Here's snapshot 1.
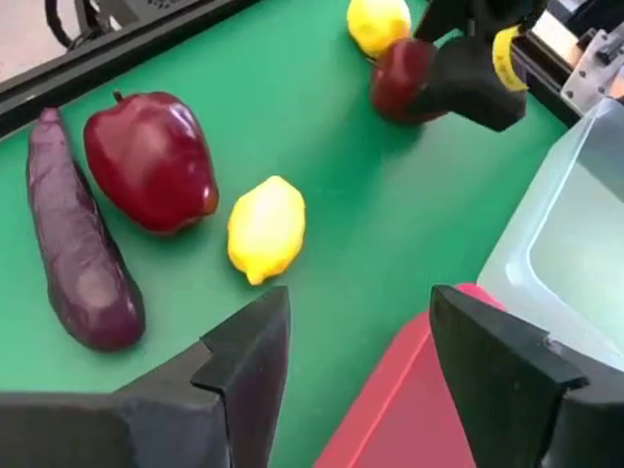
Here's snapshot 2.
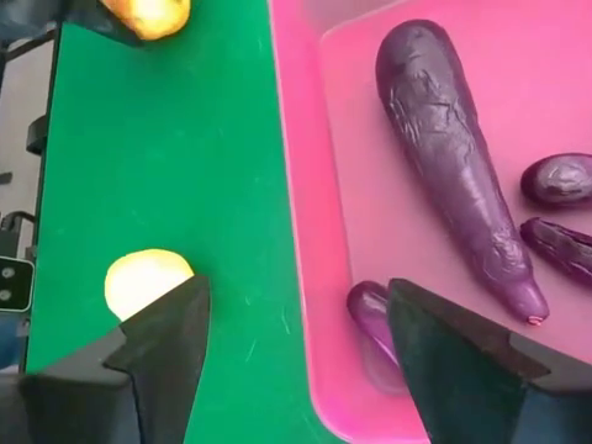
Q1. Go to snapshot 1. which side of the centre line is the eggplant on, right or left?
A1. left

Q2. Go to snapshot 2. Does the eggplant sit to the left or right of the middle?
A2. right

